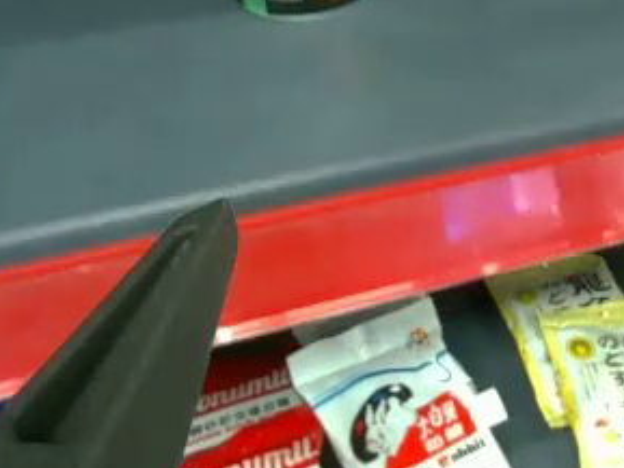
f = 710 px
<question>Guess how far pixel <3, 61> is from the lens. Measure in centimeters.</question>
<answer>34.1 centimeters</answer>
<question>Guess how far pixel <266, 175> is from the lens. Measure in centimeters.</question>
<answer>24.4 centimeters</answer>
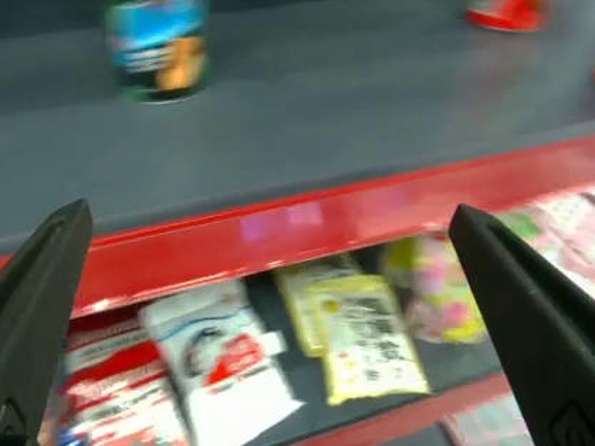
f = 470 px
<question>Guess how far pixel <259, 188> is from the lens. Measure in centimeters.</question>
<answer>26.3 centimeters</answer>
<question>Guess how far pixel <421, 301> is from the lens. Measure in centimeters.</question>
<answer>66.8 centimeters</answer>
